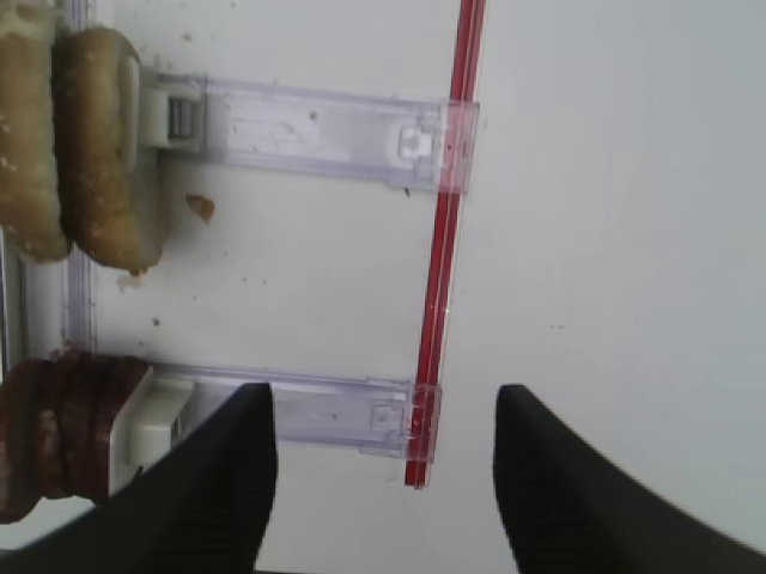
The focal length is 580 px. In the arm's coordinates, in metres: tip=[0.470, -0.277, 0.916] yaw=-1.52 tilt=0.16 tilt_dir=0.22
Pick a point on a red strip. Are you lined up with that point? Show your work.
Red strip: at (443, 251)
Spot straight below the gripper: (392, 266)
Error right in the picture ≈ 0.023 m
Error up in the picture ≈ 0.008 m
Picture right, in the arm's axes = (cos(yaw), sin(yaw)) = (cos(-1.52), sin(-1.52)) = (0.051, -0.999)
Picture up, in the arm's axes = (-sin(yaw), cos(yaw)) = (0.999, 0.051)
Move = error right × picture right + error up × picture up = 0.023 × (0.051, -0.999) + 0.008 × (0.999, 0.051) = (0.009, -0.023) m
Goal = tip + move = (0.470, -0.277) + (0.009, -0.023) = (0.479, -0.300) m
Distance to move = √(0.009² + (-0.023)²) = 0.025 m
Lined up (within 0.02 m)? 0.025 ≥ 0.02, so no
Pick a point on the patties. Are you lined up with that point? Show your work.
Patties: at (54, 432)
Spot straight below the gripper: (392, 266)
Error right in the picture ≈ -0.126 m
Error up in the picture ≈ -0.052 m
Picture right, in the arm's axes = (cos(yaw), sin(yaw)) = (cos(-1.52), sin(-1.52)) = (0.051, -0.999)
Picture up, in the arm's axes = (-sin(yaw), cos(yaw)) = (0.999, 0.051)
Move = error right × picture right + error up × picture up = -0.126 × (0.051, -0.999) + (-0.052) × (0.999, 0.051) = (-0.058, 0.123) m
Goal = tip + move = (0.470, -0.277) + (-0.058, 0.123) = (0.412, -0.154) m
Distance to move = √((-0.058)² + 0.123²) = 0.136 m
Lined up (within 0.02 m)? 0.136 ≥ 0.02, so no
